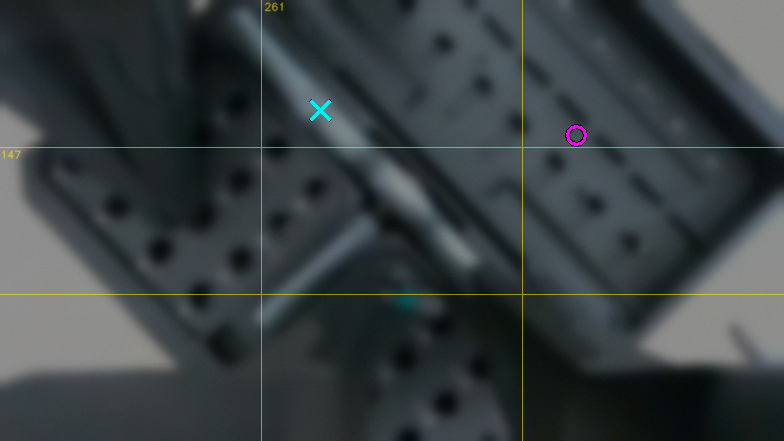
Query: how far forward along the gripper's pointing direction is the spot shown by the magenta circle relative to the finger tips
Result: About 4.6 cm, forward only.
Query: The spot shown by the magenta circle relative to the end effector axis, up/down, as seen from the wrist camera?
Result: Roughly 3.5 cm up.
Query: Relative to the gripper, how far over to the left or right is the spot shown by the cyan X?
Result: Should be 3.3 cm to the left.
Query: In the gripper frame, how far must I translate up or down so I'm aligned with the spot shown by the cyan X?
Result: Approximately 4.5 cm up.
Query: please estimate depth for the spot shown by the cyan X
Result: Approximately 12.3 cm.
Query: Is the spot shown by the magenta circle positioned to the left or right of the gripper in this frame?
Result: Going by the photo, right.
